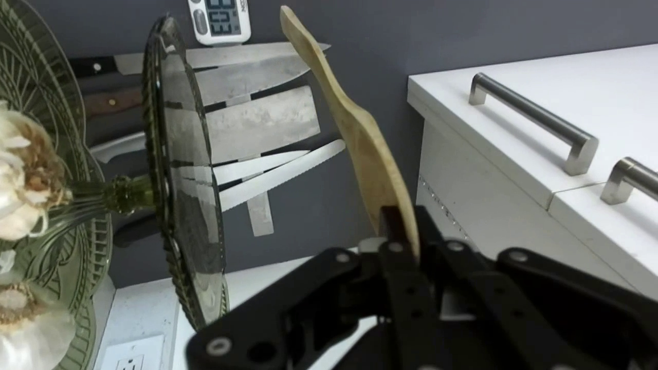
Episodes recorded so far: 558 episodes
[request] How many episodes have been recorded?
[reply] 558 episodes have been recorded so far.
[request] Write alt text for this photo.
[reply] A black gripper holds a wooden utensil in a kitchen, with knives on a dark wall and garlic in a green glass dish.
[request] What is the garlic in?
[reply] The garlic is in a green glass dish.
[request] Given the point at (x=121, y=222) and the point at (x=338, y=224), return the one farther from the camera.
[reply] the point at (x=338, y=224)
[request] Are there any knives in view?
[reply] Yes, several knives.
